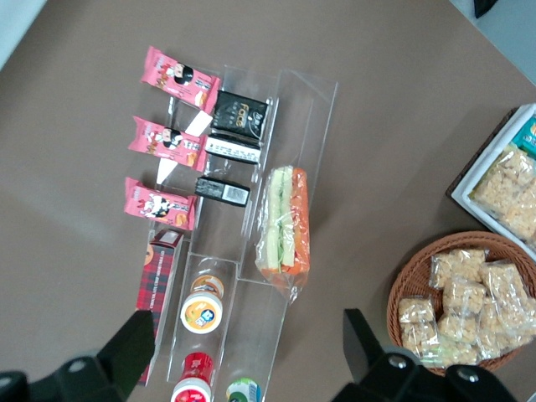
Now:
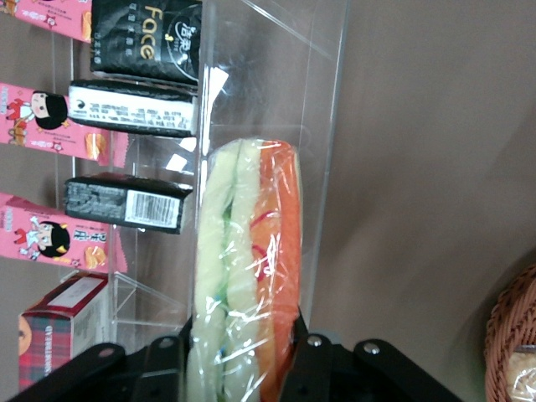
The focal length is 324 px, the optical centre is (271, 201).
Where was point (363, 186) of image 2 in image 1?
[331, 196]
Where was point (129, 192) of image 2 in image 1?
[226, 185]
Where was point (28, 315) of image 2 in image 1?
[152, 244]
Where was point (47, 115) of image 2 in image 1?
[169, 140]
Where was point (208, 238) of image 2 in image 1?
[271, 206]
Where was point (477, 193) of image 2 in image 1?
[394, 206]
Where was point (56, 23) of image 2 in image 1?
[183, 95]
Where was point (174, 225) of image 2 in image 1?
[244, 203]
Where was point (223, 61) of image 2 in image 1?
hidden
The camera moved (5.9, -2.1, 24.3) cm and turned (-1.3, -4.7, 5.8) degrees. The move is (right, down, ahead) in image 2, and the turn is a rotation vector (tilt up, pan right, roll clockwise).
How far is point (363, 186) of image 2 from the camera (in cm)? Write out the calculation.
Match in image 1: (331, 196)
Lens distortion: small
Corrected for the turn = (331, 196) rotated by (1.3, 4.7, -5.8) degrees = (358, 181)
Disparity in x = 358 − 363 = -5 px, too small to triangulate
Estimated depth ≈ 33.8 cm
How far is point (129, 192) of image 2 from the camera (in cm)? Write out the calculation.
Match in image 1: (226, 185)
Lens distortion: small
Corrected for the turn = (226, 185) rotated by (1.3, 4.7, -5.8) degrees = (251, 181)
Disparity in x = 251 − 129 = 122 px
Pixels from centre = 251 − 271 = -20 px
Depth = (focal length × move right − pixels from centre × move ahead) / disparity = (324 × 5.9 − (-20) × 24.3) / 122 = (1911.6 − (-486)) / 122 = 2397.6 / 122 = 19.7 cm
